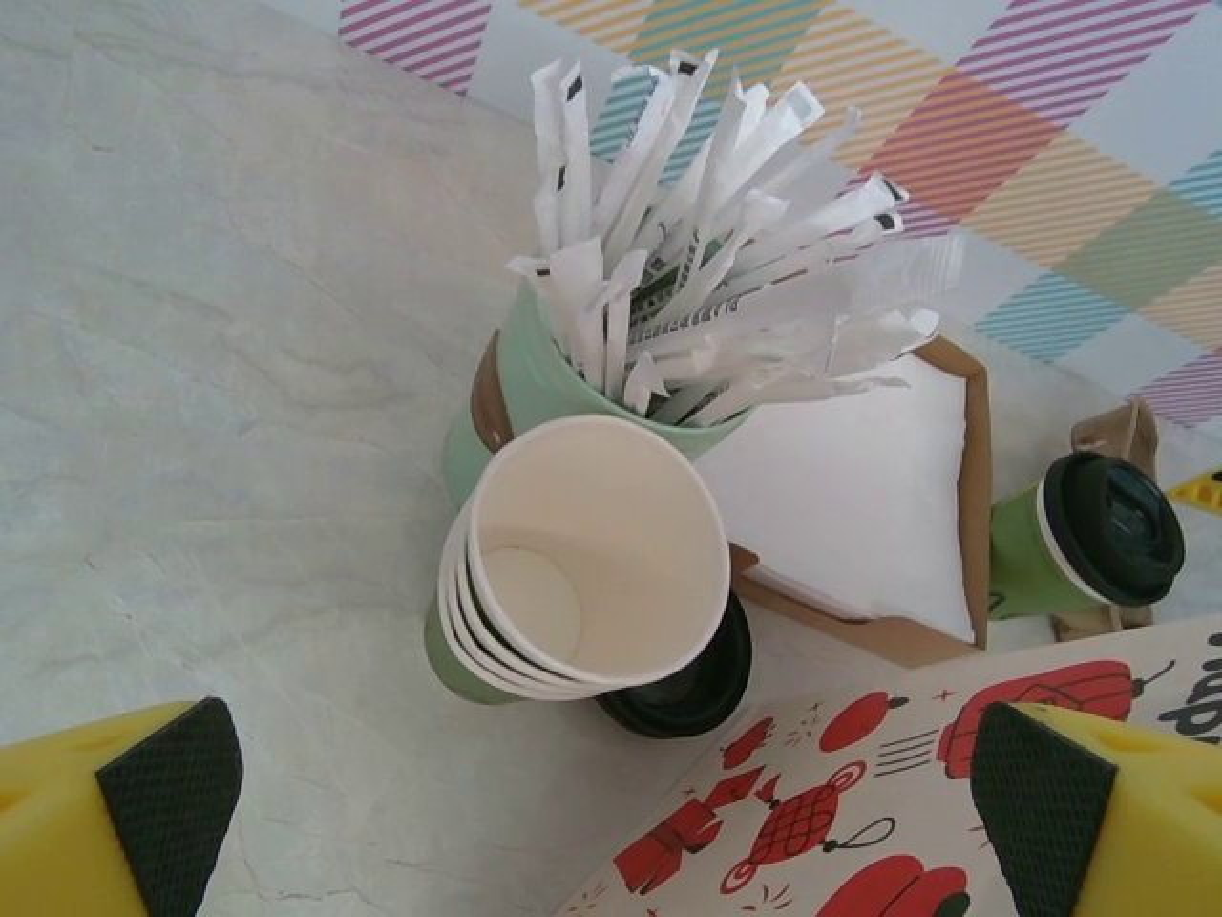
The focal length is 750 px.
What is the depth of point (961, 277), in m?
0.578
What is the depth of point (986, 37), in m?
0.426
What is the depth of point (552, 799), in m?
0.348
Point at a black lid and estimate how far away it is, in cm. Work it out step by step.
Pixel: (1114, 524)
Opposite edges: (1069, 457), (1161, 596)
Size in pixels = sqrt((1161 - 1069)^2 + (596 - 457)^2) = 167 px
Physical size: about 8.5 cm
Depth = focal length * physical size / size in pixels = 750 * 8.5 / 167 = 38.2 cm
